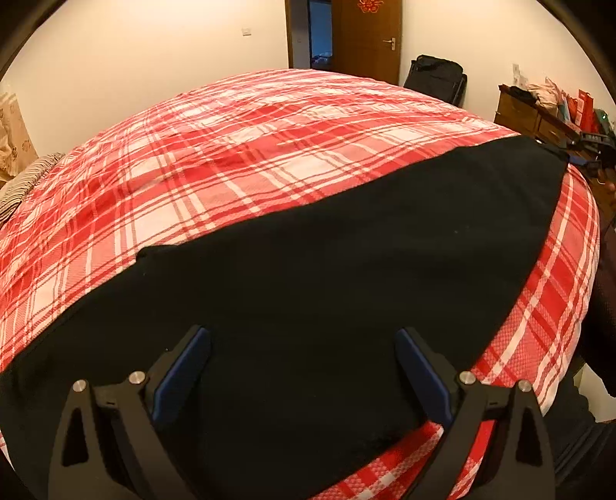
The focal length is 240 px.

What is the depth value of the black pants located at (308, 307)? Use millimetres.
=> 115 mm
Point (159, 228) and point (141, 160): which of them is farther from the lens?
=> point (141, 160)
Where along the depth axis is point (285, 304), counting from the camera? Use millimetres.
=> 116 mm
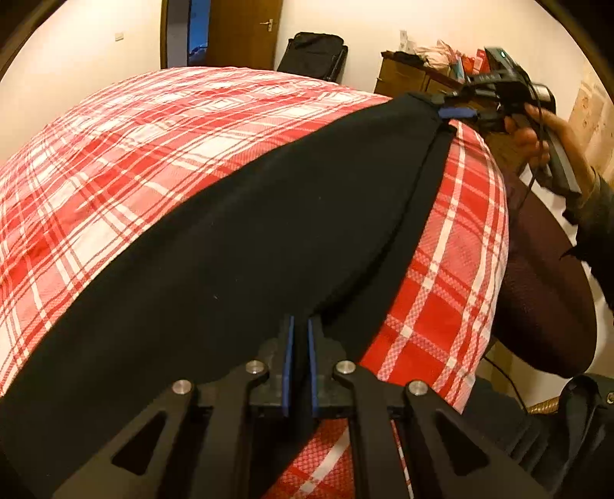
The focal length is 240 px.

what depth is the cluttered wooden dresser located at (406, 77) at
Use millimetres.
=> 1043 mm
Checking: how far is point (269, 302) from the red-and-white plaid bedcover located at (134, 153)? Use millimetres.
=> 289 mm
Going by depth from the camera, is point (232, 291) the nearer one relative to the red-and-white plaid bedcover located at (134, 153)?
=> yes
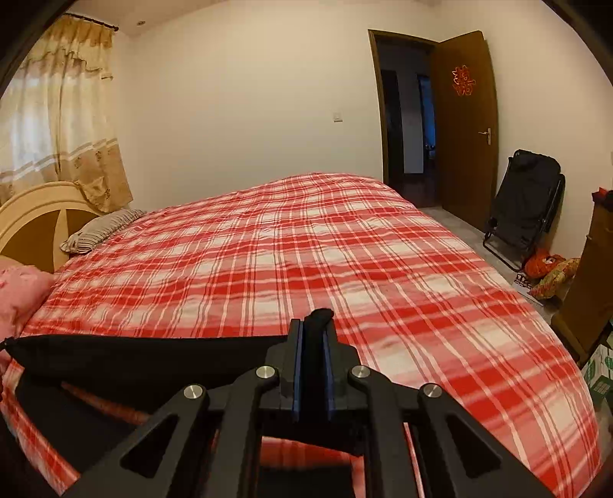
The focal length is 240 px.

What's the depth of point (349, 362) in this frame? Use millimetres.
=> 85 mm
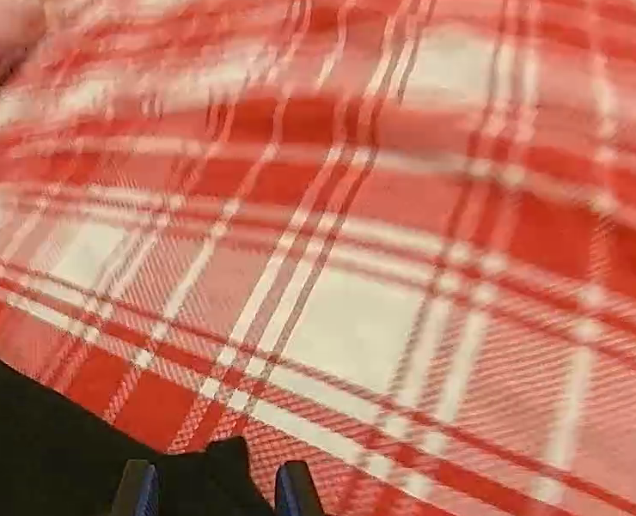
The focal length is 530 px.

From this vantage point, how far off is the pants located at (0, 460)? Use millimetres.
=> 176 mm
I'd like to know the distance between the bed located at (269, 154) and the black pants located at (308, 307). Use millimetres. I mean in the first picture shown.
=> 217 mm
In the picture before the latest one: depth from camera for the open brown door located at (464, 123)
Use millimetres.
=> 1662 mm
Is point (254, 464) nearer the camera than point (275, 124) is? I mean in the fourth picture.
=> yes
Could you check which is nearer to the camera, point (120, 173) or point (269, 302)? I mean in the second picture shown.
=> point (269, 302)
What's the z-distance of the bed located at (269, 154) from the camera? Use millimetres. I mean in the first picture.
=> 262 mm
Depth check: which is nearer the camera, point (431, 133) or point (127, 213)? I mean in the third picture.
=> point (127, 213)
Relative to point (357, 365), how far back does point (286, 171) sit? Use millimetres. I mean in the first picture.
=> 134 mm
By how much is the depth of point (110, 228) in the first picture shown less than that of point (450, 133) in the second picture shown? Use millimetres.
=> 68 mm
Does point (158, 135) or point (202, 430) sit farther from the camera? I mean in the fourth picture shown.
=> point (158, 135)
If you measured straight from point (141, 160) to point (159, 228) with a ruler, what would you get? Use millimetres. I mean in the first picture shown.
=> 221 mm
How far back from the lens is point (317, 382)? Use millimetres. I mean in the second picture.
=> 74 mm
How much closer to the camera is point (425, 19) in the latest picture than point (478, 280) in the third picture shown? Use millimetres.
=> 102 mm
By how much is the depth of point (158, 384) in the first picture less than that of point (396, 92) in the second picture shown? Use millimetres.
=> 1095 mm
